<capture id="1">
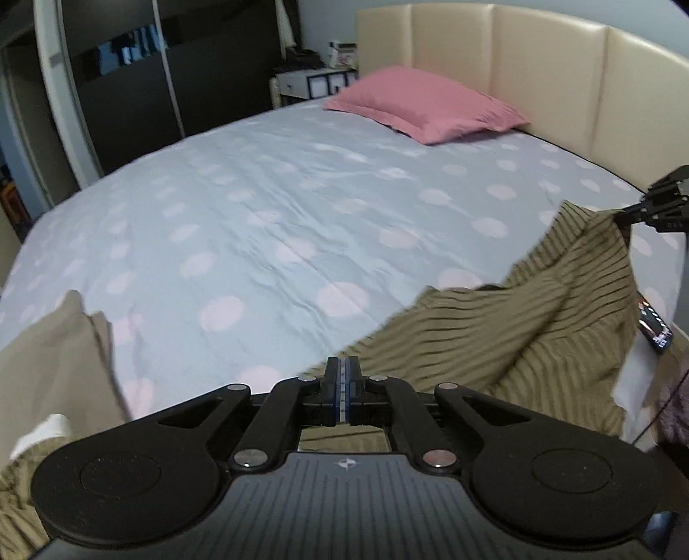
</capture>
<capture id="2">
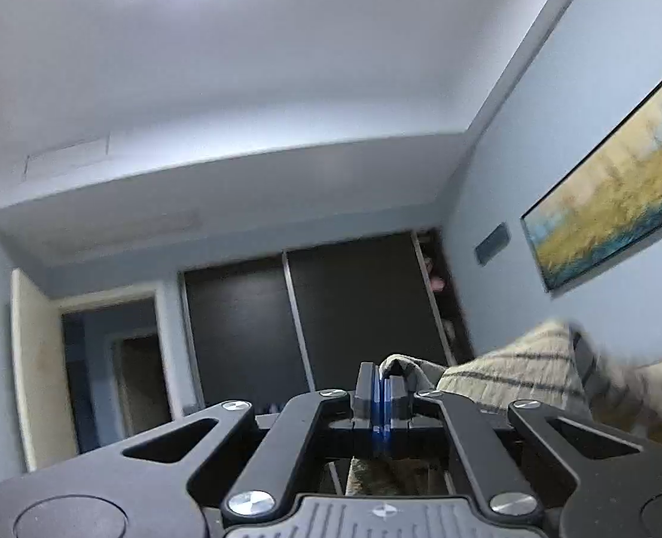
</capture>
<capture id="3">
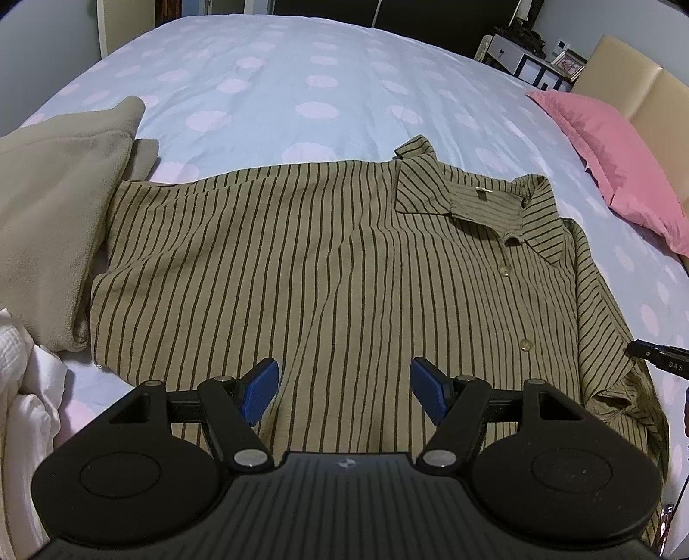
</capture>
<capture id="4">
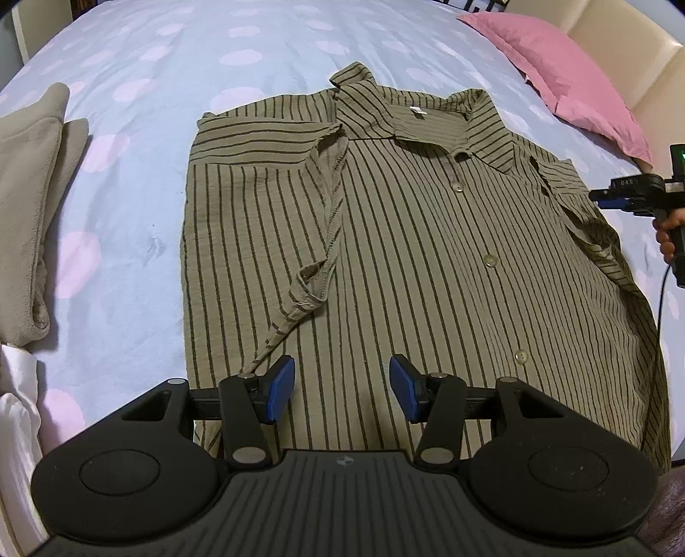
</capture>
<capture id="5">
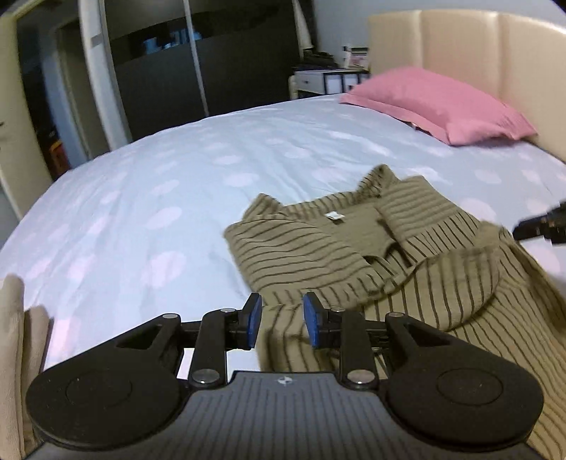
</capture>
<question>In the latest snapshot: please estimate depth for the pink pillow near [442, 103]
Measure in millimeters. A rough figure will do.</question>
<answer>Roughly 634 mm from the viewpoint.</answer>
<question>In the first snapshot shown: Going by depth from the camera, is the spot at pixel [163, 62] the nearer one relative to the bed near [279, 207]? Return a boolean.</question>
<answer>False</answer>
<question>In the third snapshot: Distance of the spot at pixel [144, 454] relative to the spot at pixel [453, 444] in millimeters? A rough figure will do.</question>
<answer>I'd say 68 mm.</answer>
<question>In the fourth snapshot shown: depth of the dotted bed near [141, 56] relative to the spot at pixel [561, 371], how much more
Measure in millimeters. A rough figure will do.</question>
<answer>94 mm behind.</answer>
